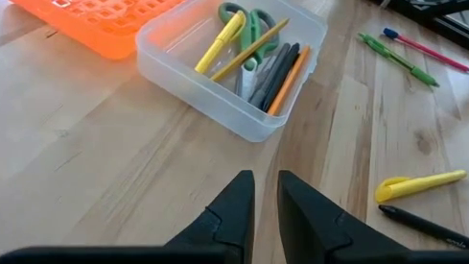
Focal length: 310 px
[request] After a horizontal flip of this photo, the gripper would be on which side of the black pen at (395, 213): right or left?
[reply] Right.
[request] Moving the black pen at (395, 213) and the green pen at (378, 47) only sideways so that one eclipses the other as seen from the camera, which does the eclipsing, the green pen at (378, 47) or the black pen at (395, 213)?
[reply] The black pen.
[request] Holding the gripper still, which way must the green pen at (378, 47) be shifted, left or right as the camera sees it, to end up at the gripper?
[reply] Left.
